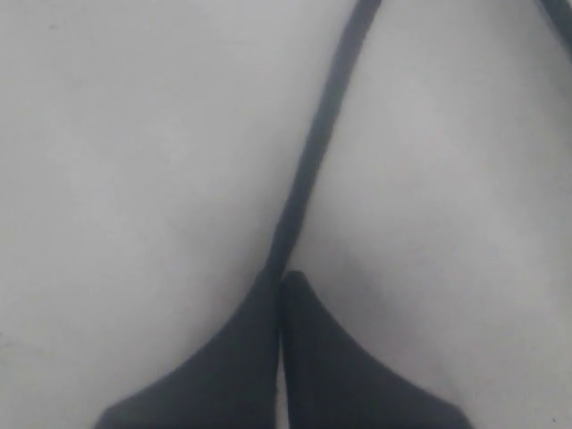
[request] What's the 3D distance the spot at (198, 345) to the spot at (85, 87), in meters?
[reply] 0.086
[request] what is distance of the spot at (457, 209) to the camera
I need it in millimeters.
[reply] 139
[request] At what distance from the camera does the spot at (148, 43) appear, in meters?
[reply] 0.136
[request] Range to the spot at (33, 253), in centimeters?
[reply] 13.3
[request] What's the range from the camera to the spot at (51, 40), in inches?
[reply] 5.3
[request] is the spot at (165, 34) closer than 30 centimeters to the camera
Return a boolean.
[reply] True
